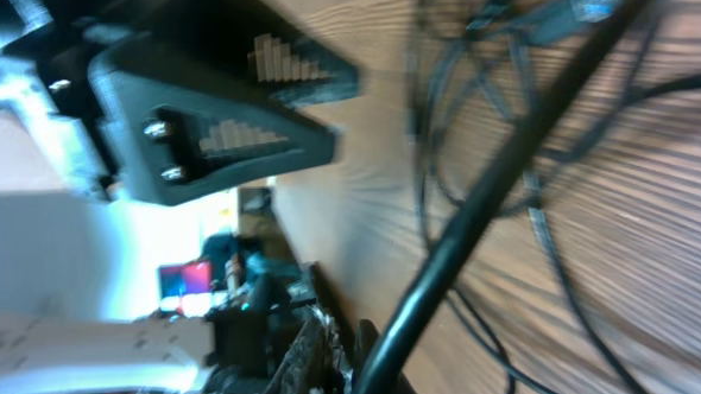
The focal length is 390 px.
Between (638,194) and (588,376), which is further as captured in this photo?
(588,376)

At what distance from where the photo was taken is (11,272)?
7.511 ft

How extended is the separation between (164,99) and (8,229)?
2.901 meters

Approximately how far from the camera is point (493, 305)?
227 mm

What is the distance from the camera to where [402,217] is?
327 mm

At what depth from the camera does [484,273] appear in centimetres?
23.4

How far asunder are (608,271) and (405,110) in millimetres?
194

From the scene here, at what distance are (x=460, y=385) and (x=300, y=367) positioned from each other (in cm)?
23.0

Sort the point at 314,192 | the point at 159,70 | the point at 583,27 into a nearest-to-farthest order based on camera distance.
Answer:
the point at 159,70, the point at 583,27, the point at 314,192

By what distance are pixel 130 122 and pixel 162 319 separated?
31.6 cm

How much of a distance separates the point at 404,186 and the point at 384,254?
0.243ft

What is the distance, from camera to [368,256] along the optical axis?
394mm

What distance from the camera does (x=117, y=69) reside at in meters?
0.112

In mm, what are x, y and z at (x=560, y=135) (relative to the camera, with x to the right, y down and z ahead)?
(98, -29, 180)

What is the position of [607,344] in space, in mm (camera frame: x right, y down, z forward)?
(109, 63, 163)

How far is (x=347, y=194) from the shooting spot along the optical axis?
1.449 ft

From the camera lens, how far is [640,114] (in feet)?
0.483

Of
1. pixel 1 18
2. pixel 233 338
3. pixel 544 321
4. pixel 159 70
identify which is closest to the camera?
pixel 159 70

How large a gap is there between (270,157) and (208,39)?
2.76 inches

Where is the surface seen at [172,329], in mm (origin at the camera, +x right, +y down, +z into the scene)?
(-174, 130, 374)

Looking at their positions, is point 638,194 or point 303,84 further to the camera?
point 303,84

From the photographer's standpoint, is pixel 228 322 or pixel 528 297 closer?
pixel 528 297

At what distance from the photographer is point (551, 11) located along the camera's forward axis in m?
0.180
